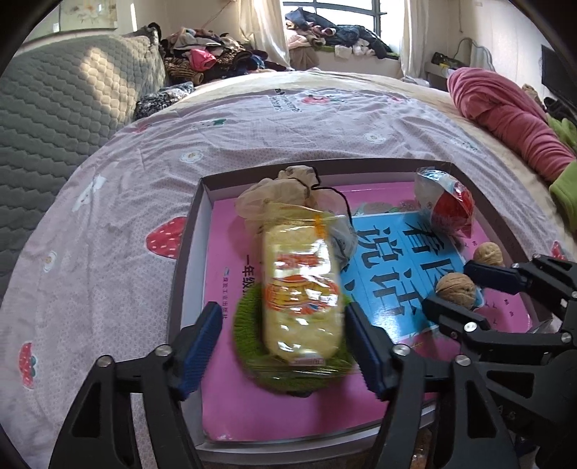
the yellow snack packet at [300, 296] distance to camera - 4.2 inches
the drawstring pouch at [281, 195] distance to camera - 6.0 inches
which farther the shallow box at [188, 253] or point [284, 377] - the shallow box at [188, 253]
point [338, 60] depth beyond point [332, 307] - 65.6 inches
point [314, 188] observed depth - 6.6 inches
point [130, 384] range from camera - 2.2 inches
